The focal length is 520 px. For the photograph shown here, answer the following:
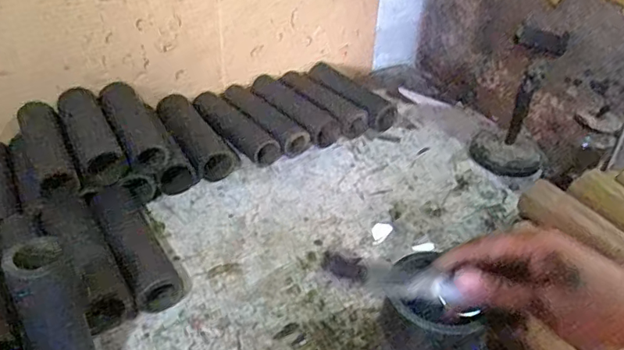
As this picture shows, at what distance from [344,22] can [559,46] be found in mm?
362

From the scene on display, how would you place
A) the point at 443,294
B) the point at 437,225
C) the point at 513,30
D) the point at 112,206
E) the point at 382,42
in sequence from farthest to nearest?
1. the point at 382,42
2. the point at 513,30
3. the point at 437,225
4. the point at 112,206
5. the point at 443,294

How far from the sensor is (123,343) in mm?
552

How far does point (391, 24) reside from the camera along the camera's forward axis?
1.017 m

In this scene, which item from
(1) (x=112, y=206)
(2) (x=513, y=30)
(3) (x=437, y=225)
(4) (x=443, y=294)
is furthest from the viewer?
(2) (x=513, y=30)

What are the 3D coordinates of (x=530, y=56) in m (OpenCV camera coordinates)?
(0.336, -0.182, 0.806)

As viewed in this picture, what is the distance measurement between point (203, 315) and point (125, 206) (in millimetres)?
169

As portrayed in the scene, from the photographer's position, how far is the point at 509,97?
87.1 cm

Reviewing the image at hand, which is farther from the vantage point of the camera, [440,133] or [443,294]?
[440,133]

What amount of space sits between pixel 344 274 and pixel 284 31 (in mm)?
447

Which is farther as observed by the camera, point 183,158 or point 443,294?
point 183,158

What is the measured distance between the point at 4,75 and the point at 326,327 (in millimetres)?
542

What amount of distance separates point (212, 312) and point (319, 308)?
120 mm

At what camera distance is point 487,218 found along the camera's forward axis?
732 millimetres

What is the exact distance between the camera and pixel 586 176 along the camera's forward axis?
2.205ft

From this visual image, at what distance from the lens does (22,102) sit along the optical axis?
731 mm

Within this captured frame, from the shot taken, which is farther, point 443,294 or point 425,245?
point 425,245

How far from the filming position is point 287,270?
644mm

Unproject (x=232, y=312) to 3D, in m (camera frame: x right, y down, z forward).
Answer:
(-0.090, 0.155, 0.590)

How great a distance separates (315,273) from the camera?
64.2cm

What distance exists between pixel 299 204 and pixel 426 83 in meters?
0.436

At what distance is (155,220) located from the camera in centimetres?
69.5

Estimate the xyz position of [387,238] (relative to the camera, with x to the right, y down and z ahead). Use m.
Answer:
(0.100, 0.084, 0.691)
